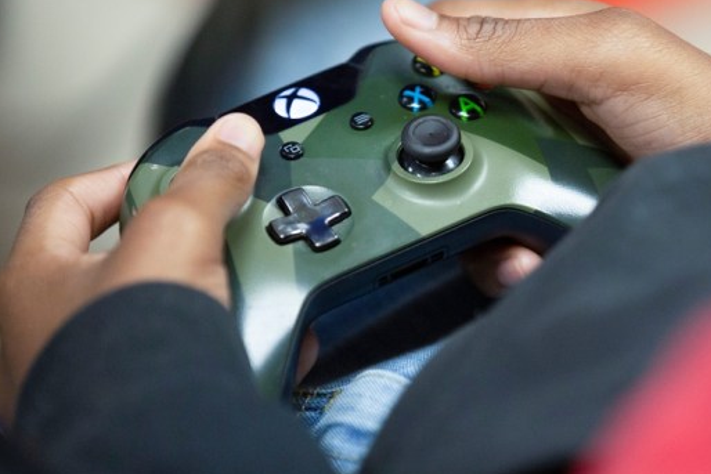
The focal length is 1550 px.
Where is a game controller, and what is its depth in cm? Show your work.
Position in the image: (382, 187)
Endpoints: (125, 224), (581, 129)
Size in pixels = √((581 - 125)² + (224 - 129)²) = 466 px
Real size ≈ 13.5 cm
Distance = focal length × real size / size in pixels = 1550 × 13.5 / 466 = 44.9 cm
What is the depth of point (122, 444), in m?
0.336
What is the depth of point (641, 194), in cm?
33.2
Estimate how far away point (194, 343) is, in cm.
35.4
